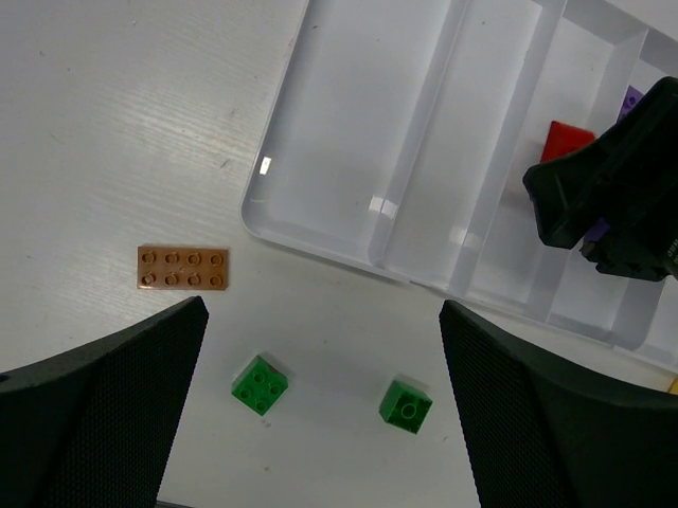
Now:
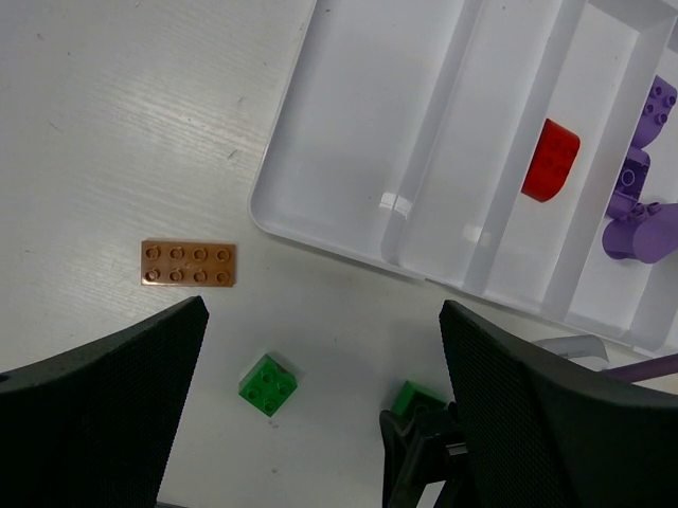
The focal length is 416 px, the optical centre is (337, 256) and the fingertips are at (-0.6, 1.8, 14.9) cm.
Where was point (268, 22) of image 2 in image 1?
[258, 38]
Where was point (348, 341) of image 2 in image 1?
[337, 342]
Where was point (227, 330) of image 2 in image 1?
[220, 332]
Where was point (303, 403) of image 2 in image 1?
[295, 402]
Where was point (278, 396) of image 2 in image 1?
[269, 395]
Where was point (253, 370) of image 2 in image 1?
[246, 371]
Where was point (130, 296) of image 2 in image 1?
[127, 300]
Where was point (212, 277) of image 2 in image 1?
[205, 281]
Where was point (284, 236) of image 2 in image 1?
[274, 241]
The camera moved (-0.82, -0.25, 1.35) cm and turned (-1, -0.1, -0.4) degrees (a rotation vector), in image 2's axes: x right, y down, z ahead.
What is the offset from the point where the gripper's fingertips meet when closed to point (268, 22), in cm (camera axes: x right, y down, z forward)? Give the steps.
Match in image 1: (258, 38)
Lens distortion: small
With the camera's turn undone = (258, 38) rotated by (1, 0.1, 0.4) degrees = (260, 28)
Disparity in x = 260 - 268 = -8 px, too small to triangulate
Estimated depth ≈ 29.3 cm
Right of the camera ≈ -4.9 cm
Down from the camera ≈ -16.7 cm
From the fingertips = (right, down, depth) - fingertips = (-4.9, -16.7, 29.3) - (-0.6, 1.8, 14.9) = (-4.3, -18.5, 14.4) cm
Would closing now pinch that exact spot? no
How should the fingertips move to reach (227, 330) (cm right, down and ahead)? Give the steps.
Match in image 1: (220, 332)
Lens distortion: small
With the camera's turn undone = (220, 332) rotated by (1, 0.1, 0.4) degrees = (221, 324)
Disparity in x = 221 - 227 = -6 px, too small to triangulate
Estimated depth ≈ 31.4 cm
Right of the camera = (x - centre x) · depth / focal length = (227 - 337) · 31.4 / 416 = -8.3 cm
Down from the camera = (y - centre y) · depth / focal length = (330 - 256) · 31.4 / 416 = 5.6 cm
From the fingertips = (right, down, depth) - fingertips = (-8.3, 5.6, 31.4) - (-0.6, 1.8, 14.9) = (-7.7, 3.8, 16.5) cm
Would closing now pinch that exact spot? no
